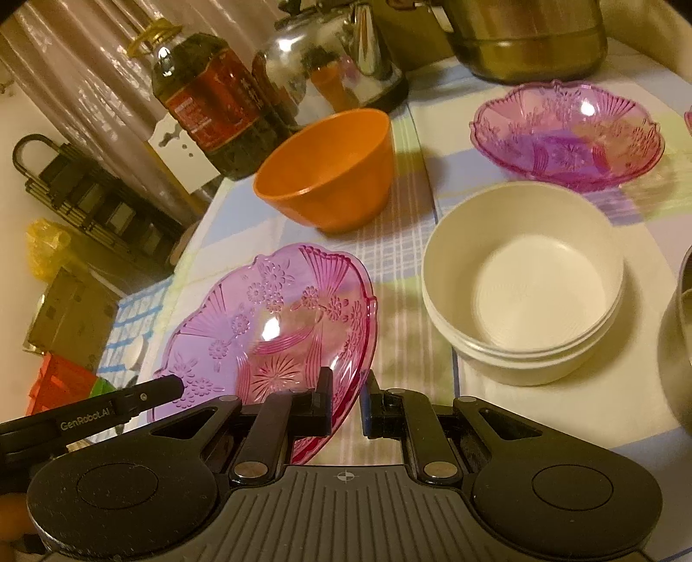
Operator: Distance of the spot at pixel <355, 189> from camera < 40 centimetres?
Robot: yes
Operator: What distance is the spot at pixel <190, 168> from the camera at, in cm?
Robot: Approximately 135.3 centimetres.
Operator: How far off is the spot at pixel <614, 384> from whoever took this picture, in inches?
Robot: The spot at pixel <614, 384> sits about 5.0 inches away.
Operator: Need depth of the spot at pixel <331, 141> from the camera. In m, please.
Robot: Its depth is about 0.341 metres.
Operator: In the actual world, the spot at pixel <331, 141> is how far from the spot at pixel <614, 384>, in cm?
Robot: ~35.3 centimetres
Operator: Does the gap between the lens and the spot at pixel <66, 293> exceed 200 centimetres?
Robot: no
